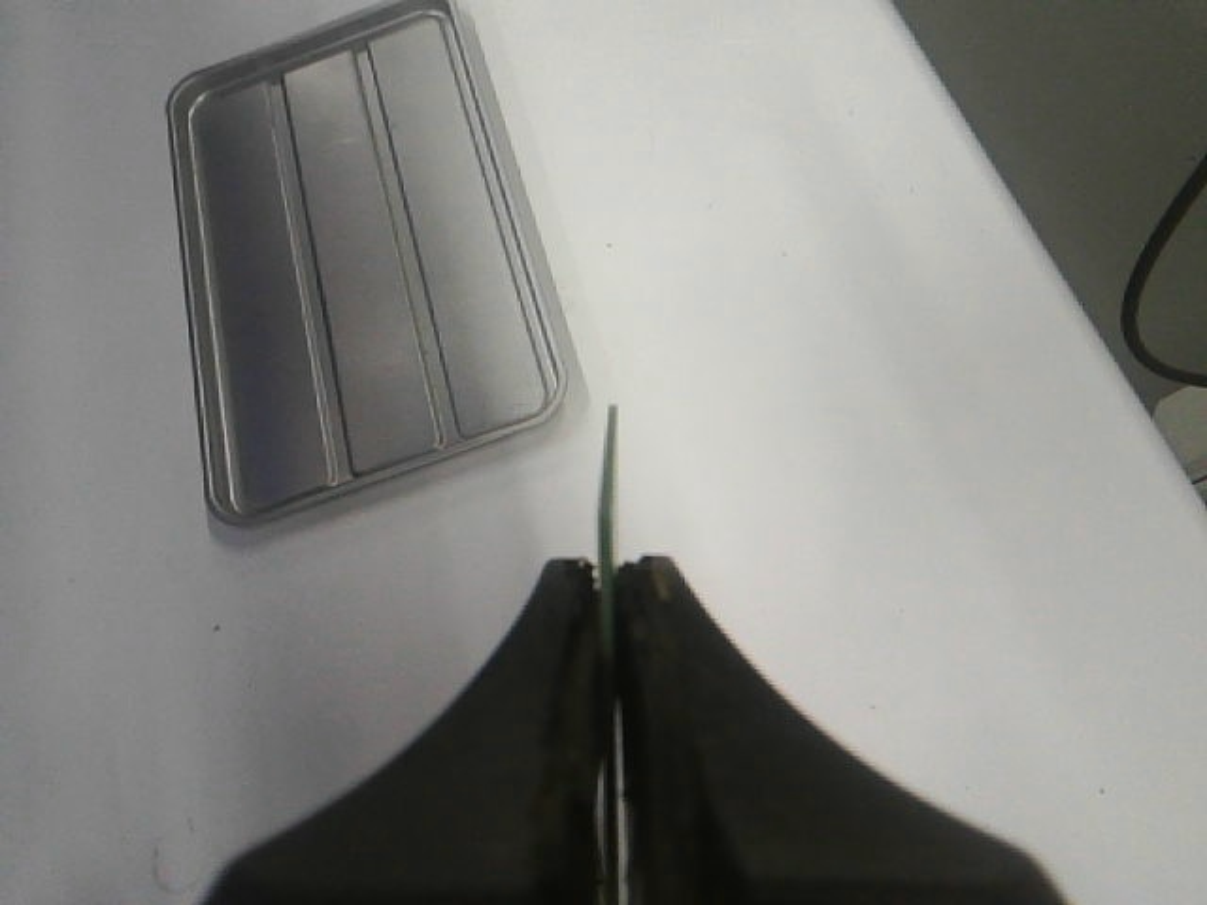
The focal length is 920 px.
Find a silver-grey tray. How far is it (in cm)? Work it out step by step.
Location: (370, 293)
Endpoints: (189, 304), (522, 201)
Apparent size = √((522 − 189)² + (304 − 201)²) = 349 px
Real size ≈ 14.8 cm
Distance from the camera = focal length × real size ÷ apparent size = 920 × 14.8 ÷ 349 = 39.0 cm
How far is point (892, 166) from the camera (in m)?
0.368
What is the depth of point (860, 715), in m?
0.292
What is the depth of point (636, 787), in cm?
9.5
